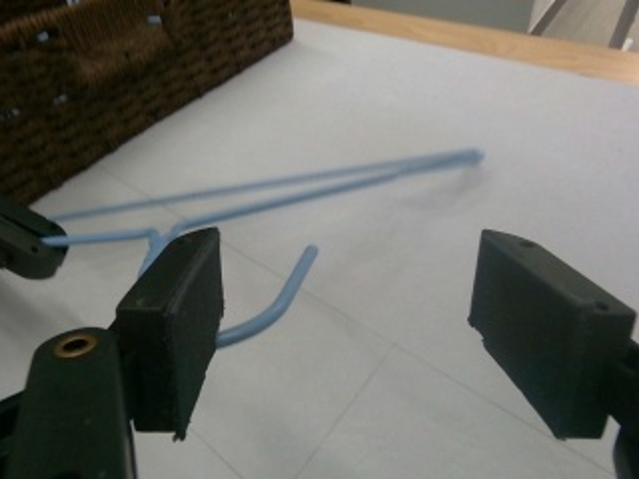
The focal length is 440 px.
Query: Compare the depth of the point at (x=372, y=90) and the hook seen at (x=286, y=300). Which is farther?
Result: The point at (x=372, y=90)
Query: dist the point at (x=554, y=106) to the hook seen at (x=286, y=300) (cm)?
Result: 26.2 centimeters
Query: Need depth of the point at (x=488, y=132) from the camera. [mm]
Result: 327 millimeters
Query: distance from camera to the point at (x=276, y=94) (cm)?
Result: 39.5 centimeters
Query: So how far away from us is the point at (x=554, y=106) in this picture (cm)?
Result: 33.9 centimeters
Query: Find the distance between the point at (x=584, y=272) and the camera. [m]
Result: 0.237 meters
